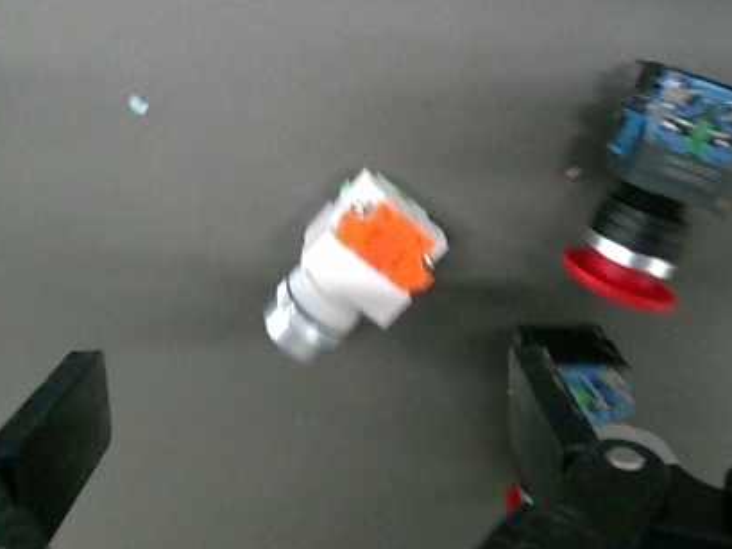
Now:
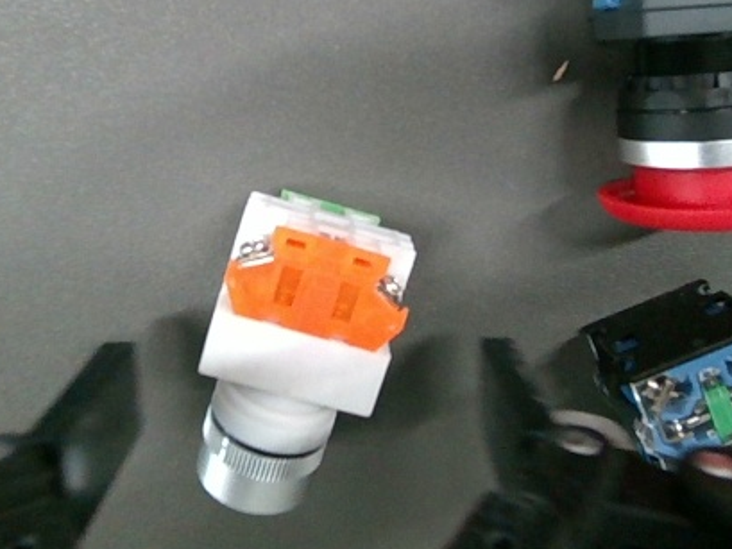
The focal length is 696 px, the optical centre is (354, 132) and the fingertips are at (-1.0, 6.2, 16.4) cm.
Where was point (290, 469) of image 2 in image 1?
[323, 340]
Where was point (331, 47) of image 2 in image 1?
[443, 99]
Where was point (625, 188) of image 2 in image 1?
[579, 256]
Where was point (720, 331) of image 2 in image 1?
[598, 359]
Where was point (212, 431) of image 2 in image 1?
[284, 296]
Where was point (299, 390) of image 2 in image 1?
[351, 295]
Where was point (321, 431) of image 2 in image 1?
[348, 324]
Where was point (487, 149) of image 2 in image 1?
[509, 198]
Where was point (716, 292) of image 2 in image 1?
[605, 338]
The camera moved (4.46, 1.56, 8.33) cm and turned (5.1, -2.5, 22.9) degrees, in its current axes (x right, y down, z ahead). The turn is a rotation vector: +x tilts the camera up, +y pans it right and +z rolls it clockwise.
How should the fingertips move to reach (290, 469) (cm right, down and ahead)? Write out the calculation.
In image 1: (323, 340)
Lens distortion: small
Without the rotation = (323, 340) rotated by (-5.1, 2.5, -22.9) degrees = (451, 398)
Disparity in x = 451 - 290 = 161 px
Pixels from centre = 451 - 354 = 97 px
Depth = (focal length × move right - pixels from centre × move ahead) / disparity = (696 × 4.46 - 97 × 8.33) / 161 = (3104.16 - 808.01) / 161 = 2296.15 / 161 = 14.3 cm
Right of the camera = (x - centre x) × depth / focal length = (290 - 354) × 14.3 / 696 = -1.3 cm
Down from the camera = (y - centre y) × depth / focal length = (469 - 132) × 14.3 / 696 = 6.9 cm
Offset = (right, down, depth) - fingertips = (-1.3, 6.9, 14.3) - (-1.0, 6.2, 16.4) = (-0.3, 0.7, -2.1) cm
Between the fingers? yes
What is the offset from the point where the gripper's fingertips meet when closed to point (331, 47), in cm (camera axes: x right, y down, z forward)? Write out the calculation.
In image 1: (443, 99)
Lens distortion: small
Without the rotation = (443, 99) rotated by (-5.1, 2.5, -22.9) degrees = (465, 121)
Disparity in x = 465 - 331 = 134 px
Pixels from centre = 465 - 354 = 111 px
Depth = (focal length × move right - pixels from centre × move ahead) / disparity = (696 × 4.46 - 111 × 8.33) / 134 = (3104.16 - 924.63) / 134 = 2179.53 / 134 = 16.3 cm
Right of the camera = (x - centre x) × depth / focal length = (331 - 354) × 16.3 / 696 = -0.5 cm
Down from the camera = (y - centre y) × depth / focal length = (47 - 132) × 16.3 / 696 = -2.0 cm
Offset = (right, down, depth) - fingertips = (-0.5, -2.0, 16.3) - (-1.0, 6.2, 16.4) = (0.5, -8.2, -0.1) cm
Between the fingers? no
